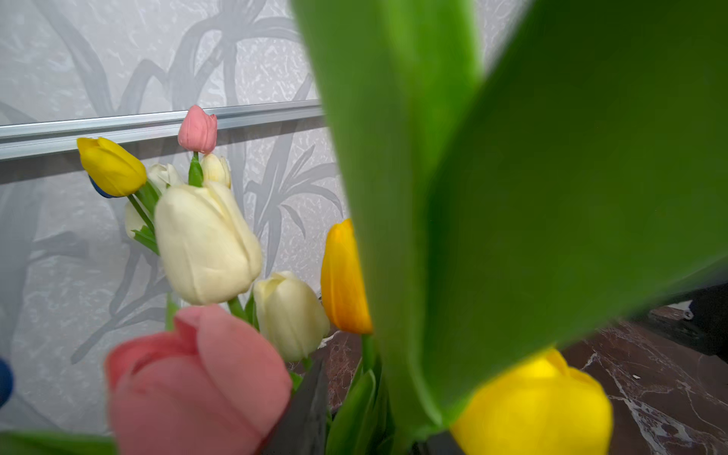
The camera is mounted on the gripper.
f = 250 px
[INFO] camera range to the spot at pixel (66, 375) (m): 0.34
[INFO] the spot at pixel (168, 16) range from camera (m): 0.36
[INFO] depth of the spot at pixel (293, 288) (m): 0.12
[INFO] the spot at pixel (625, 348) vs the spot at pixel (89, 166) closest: spot at pixel (89, 166)
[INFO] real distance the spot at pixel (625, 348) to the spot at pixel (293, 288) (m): 0.55
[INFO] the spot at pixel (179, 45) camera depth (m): 0.37
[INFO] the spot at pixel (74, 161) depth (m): 0.32
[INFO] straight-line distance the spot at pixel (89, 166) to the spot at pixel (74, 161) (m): 0.20
